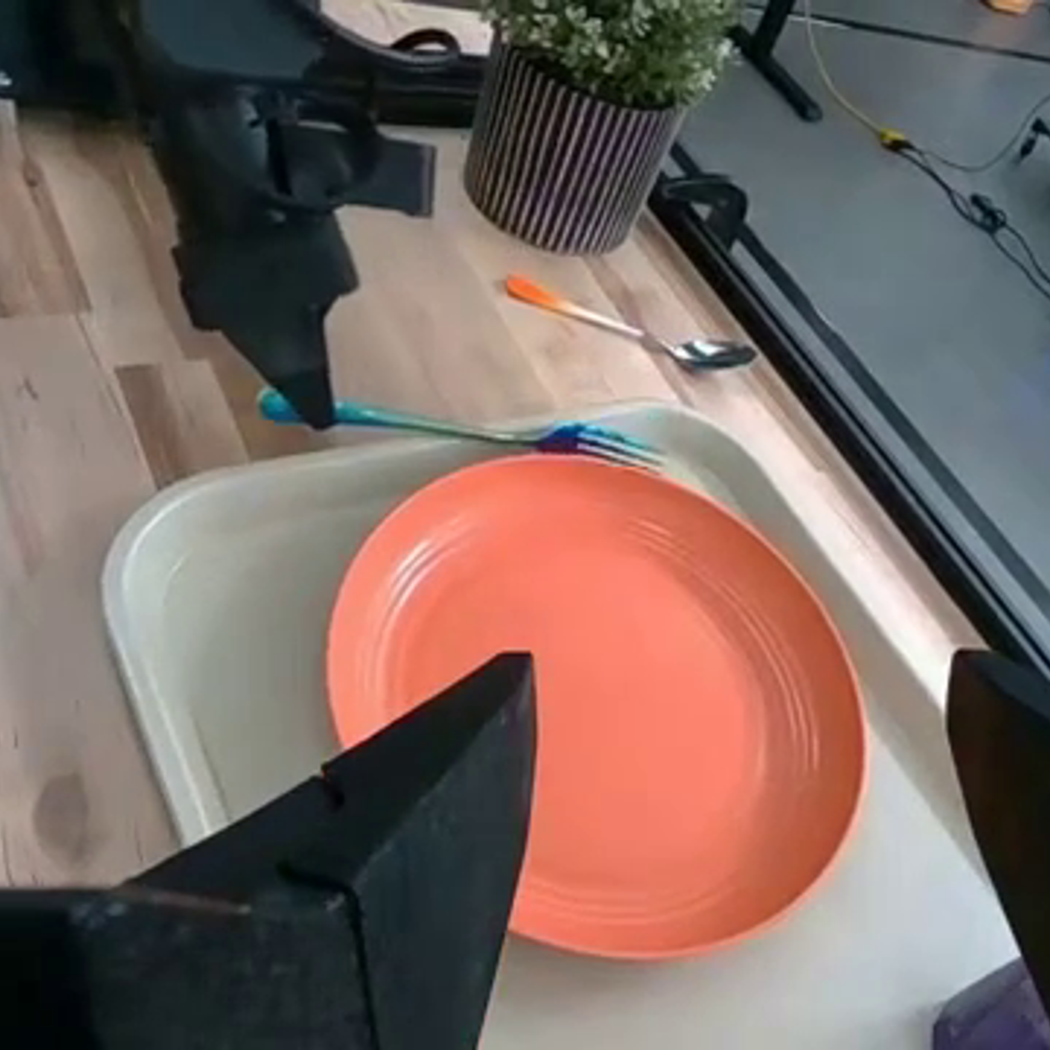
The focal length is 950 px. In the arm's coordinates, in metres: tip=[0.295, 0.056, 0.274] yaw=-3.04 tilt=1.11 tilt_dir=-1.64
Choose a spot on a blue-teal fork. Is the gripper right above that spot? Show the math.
Blue-teal fork: at (459, 427)
Spot straight below the gripper: below the picture
Error right in the picture ≈ -0.030 m
Error up in the picture ≈ 0.328 m
Picture right, in the arm's axes = (cos(yaw), sin(yaw)) = (cos(-3.04), sin(-3.04)) = (-0.995, -0.101)
Picture up, in the arm's axes = (-sin(yaw), cos(yaw)) = (0.101, -0.995)
Move = error right · picture right + error up · picture up = -0.030 · (-0.995, -0.101) + 0.328 · (0.101, -0.995) = (0.063, -0.323) m
Target = tip + move = (0.295, 0.056) + (0.063, -0.323) = (0.358, -0.267) m
Length of the move = √(0.063² + (-0.323)²) = 0.329 m
Lined up (within 0.02 m)? 0.329 ≥ 0.02, so no
